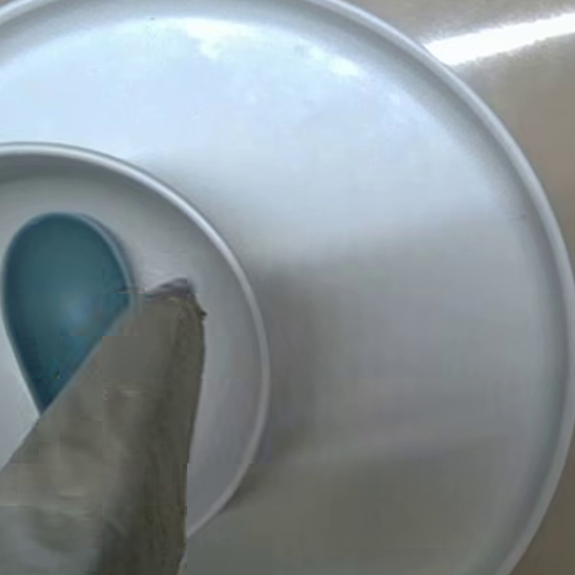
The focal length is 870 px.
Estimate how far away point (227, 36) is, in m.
0.26
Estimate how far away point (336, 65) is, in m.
0.26
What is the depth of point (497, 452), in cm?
28.3
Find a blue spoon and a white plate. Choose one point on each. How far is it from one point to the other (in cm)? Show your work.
Blue spoon: pixel (65, 268), depth ~ 24.0 cm
White plate: pixel (206, 72), depth ~ 25.6 cm
Difference in the image plane ~ 7.0 cm
Depth difference = 25.6 - 24.0 = 1.6 cm
Distance = sqrt(difference in the image plane**2 + depth difference**2) = sqrt(7.0**2 + 1.6**2) = 7.2 cm
